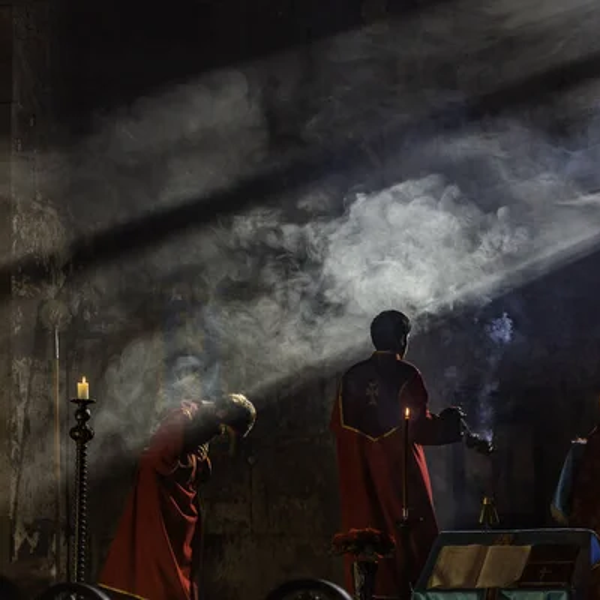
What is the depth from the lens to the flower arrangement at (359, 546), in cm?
751.6
